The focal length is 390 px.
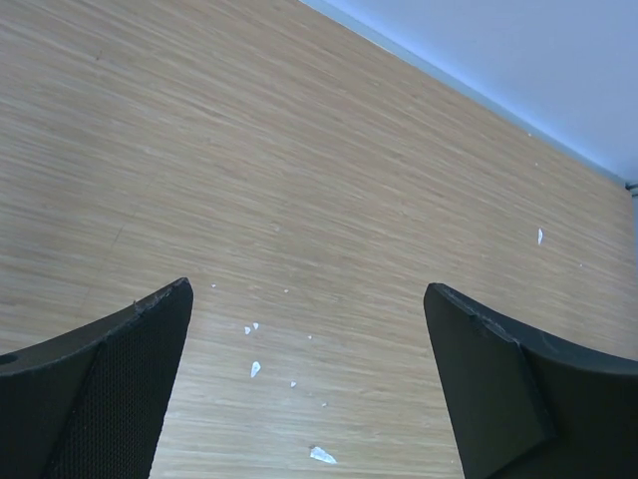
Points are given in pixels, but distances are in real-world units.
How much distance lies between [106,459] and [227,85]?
441 mm

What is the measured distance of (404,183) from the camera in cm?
55.1

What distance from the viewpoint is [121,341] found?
93mm

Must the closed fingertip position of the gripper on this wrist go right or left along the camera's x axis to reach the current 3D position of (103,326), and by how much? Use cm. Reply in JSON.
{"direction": "left", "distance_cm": 5.1}

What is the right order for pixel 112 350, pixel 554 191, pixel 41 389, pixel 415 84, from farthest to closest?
pixel 554 191 > pixel 415 84 > pixel 112 350 > pixel 41 389

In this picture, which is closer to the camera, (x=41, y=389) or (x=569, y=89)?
(x=41, y=389)

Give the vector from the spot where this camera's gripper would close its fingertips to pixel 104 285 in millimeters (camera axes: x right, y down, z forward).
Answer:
(-199, 23, 215)

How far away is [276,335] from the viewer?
1.413ft

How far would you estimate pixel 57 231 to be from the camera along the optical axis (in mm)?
355

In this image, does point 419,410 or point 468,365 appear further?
point 419,410

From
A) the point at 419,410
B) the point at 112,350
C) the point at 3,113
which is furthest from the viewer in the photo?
the point at 419,410

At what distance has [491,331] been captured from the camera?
0.315 ft

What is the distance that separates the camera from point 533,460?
0.080m

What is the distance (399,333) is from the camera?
503 mm

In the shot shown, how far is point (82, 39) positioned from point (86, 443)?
0.445 metres

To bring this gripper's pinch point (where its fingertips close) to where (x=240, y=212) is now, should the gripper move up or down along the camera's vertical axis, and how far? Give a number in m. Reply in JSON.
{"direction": "up", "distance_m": 0.051}

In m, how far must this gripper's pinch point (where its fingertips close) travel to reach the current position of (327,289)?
0.322

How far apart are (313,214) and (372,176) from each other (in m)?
0.108

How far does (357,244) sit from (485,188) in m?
0.270

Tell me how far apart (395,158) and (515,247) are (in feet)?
0.857

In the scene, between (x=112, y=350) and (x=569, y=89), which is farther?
(x=569, y=89)

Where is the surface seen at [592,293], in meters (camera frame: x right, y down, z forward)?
(0.498, 0.095, 0.707)

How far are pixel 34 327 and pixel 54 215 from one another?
101 millimetres

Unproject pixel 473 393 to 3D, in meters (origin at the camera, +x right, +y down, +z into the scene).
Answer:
(0.042, 0.042, 0.107)

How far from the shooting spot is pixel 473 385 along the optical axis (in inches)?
4.21

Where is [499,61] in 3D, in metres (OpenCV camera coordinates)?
(0.280, -0.280, 0.603)

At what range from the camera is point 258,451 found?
0.400 meters
